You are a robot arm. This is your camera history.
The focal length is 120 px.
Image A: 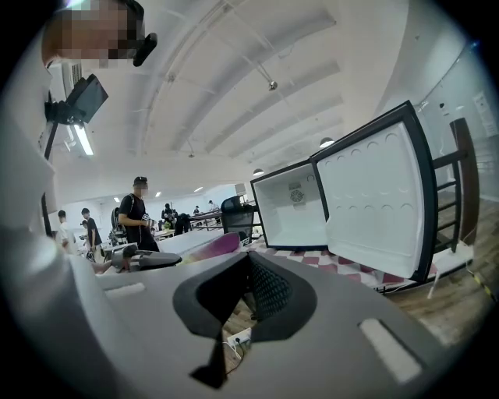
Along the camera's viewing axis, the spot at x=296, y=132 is 4.40 m out.
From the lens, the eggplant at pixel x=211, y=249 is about 0.23 m away.
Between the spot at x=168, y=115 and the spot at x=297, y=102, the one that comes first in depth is the spot at x=168, y=115.
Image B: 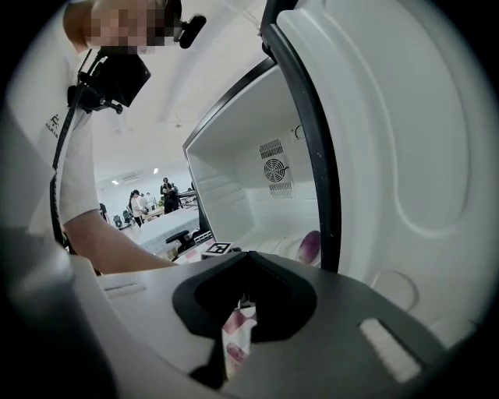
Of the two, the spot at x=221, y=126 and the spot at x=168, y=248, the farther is the spot at x=168, y=248.
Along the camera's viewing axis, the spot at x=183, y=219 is 1.33 m out.
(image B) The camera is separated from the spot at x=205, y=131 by 0.27 m.
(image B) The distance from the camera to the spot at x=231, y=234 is 0.48 m.
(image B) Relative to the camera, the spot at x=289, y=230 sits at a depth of 0.44 m.
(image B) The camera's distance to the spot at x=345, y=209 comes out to 0.06 m.
